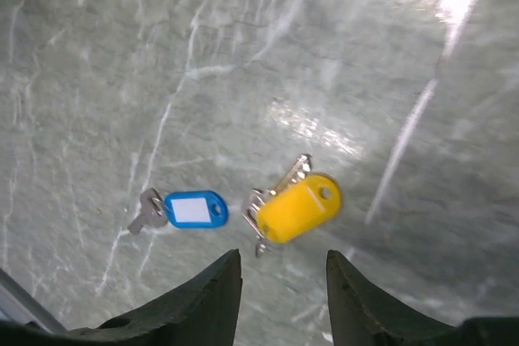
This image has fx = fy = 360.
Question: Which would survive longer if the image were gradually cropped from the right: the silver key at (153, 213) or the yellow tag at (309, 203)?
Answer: the silver key

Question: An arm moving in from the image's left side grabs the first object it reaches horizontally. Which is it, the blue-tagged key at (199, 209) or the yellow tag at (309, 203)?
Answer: the blue-tagged key

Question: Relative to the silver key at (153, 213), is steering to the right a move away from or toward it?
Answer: away from

